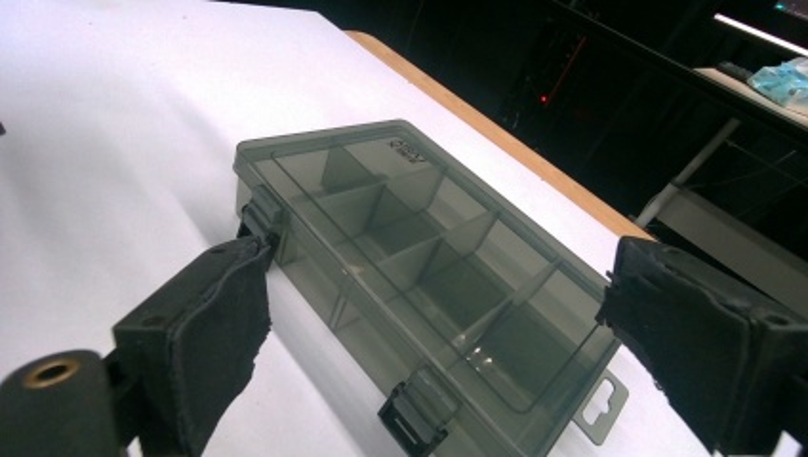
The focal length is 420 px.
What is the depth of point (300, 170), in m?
0.250
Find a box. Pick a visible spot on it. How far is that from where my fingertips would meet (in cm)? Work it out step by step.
Where the fingertips would meet: pixel (435, 252), depth ~ 11.2 cm
Box: pixel (456, 299), depth ~ 24.5 cm
Forward = object depth - fingertip depth = 24.5 - 11.2 = 13.3 cm
Right of the fingertips ~ 2.3 cm
Down from the fingertips ~ 3.6 cm
Straight-line distance = sqrt(forward**2 + right**2 + down**2) = sqrt(13.3**2 + 2.3**2 + 3.6**2) = 14.0 cm
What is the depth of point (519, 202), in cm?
37.2
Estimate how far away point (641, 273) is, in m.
0.084
